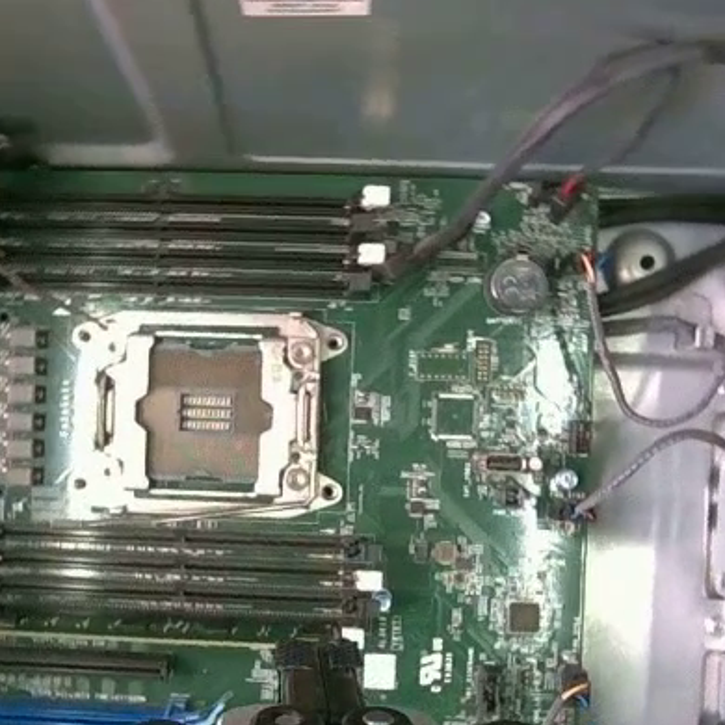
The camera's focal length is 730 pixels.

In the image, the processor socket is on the left.
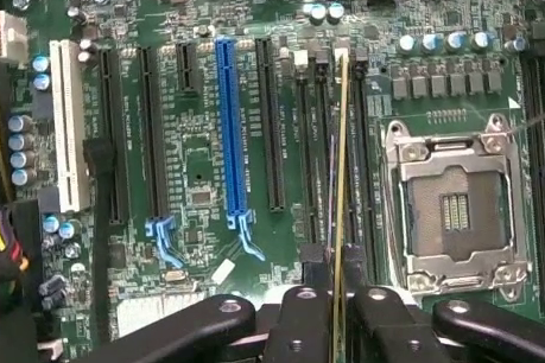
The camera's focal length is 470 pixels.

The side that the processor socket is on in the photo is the right.
